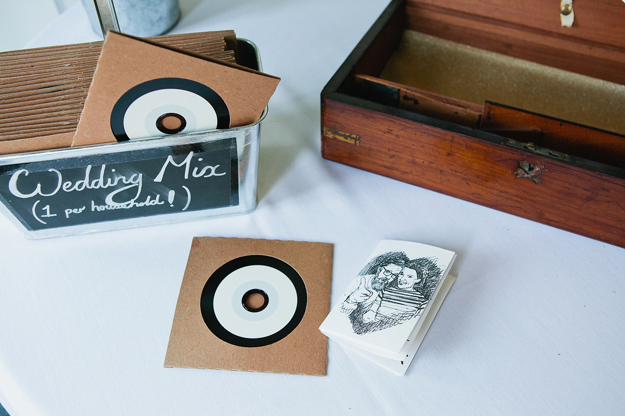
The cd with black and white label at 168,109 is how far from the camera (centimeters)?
50.9
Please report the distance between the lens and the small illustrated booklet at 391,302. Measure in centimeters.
52.2
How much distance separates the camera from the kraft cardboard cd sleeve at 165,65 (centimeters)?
48.0
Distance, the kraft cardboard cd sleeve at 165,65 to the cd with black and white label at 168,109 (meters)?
0.040
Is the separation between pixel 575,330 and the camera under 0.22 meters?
No
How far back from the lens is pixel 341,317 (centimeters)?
52.4
